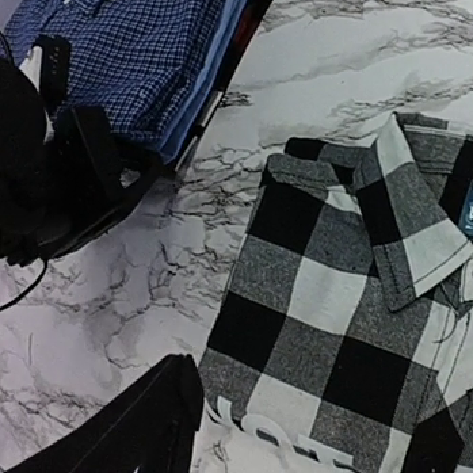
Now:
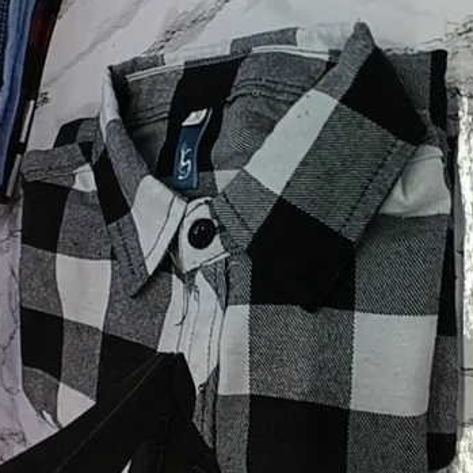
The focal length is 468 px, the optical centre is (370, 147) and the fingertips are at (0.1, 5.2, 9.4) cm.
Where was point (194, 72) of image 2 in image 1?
out of view
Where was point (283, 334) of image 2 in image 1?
out of view
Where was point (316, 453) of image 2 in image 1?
out of view
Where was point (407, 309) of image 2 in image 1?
out of view
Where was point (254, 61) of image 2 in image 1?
out of view
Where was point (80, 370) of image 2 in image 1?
[296, 366]
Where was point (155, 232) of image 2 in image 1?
[432, 264]
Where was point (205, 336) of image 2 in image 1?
out of view
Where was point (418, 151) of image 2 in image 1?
out of view
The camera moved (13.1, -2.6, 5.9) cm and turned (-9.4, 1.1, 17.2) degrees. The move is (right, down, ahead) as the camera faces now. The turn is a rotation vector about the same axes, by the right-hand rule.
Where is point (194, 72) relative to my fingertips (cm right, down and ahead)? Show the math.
Same point in image 1: out of view, so can't triangulate
Estimated depth ≈ 20.9 cm
Right of the camera ≈ -8.3 cm
Down from the camera ≈ -3.5 cm
From the fingertips = (right, down, depth) − fingertips = (-8.3, -3.5, 20.9) − (0.1, 5.2, 9.4) = (-8.4, -8.7, 11.5) cm
Between the fingers? no
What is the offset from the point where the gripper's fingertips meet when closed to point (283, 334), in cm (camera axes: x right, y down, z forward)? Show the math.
Same point in image 1: out of view, so can't triangulate
Estimated depth ≈ 15.7 cm
Right of the camera ≈ -3.1 cm
Down from the camera ≈ 6.7 cm
From the fingertips = (right, down, depth) − fingertips = (-3.1, 6.7, 15.7) − (0.1, 5.2, 9.4) = (-3.2, 1.5, 6.3) cm
Between the fingers? no
